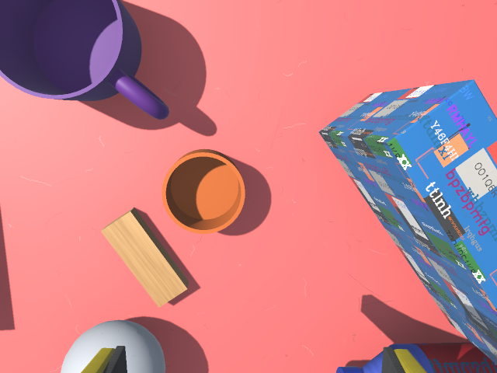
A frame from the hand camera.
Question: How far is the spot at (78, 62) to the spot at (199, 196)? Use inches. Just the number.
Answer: 4.7

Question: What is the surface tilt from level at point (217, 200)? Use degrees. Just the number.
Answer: 0

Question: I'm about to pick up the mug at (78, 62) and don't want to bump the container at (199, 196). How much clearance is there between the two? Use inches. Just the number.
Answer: 1.0

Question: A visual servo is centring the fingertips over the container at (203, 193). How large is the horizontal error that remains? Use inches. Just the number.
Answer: 1.0

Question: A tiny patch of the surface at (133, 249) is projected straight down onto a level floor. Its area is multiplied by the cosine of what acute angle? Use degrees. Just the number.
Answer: 0

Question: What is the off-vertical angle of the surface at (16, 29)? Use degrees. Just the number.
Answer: 1

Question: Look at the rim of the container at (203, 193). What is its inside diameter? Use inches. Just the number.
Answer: 1.9

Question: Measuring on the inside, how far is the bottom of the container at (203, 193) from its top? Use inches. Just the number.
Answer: 1.1

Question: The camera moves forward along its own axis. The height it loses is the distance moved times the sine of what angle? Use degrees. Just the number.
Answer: 80

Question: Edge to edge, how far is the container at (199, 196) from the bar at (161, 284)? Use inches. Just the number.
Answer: 0.9

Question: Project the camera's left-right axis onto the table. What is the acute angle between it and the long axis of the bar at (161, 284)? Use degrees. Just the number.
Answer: 57

